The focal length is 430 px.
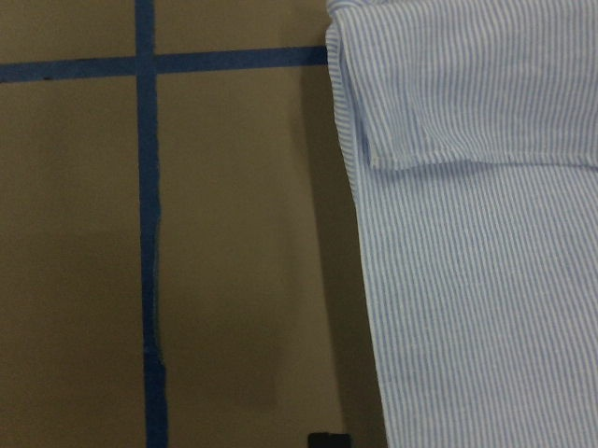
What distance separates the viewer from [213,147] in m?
0.206

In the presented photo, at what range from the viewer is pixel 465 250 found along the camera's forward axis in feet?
0.611

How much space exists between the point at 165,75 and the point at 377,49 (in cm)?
10.2

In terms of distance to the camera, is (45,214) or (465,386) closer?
(465,386)

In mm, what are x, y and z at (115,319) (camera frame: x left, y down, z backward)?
(82, 41, -193)

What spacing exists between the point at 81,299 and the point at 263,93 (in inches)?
4.98

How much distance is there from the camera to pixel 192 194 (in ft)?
0.664

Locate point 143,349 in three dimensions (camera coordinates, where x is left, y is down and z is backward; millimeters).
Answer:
(69, 54, -192)

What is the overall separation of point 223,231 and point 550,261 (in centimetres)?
14.5

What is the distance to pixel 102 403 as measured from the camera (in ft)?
0.619

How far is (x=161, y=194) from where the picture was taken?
7.95 inches

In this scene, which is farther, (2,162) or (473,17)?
(2,162)

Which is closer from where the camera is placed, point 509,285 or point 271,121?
point 509,285

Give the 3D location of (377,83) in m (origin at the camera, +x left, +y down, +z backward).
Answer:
(-0.031, -0.057, -0.172)

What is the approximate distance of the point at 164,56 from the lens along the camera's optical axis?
0.690ft

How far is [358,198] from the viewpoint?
0.183m

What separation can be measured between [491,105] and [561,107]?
31 mm

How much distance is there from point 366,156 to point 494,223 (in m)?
0.064

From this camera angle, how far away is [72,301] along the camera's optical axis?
0.636 ft

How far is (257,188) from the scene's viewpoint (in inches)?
8.02

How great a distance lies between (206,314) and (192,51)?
12.6 centimetres
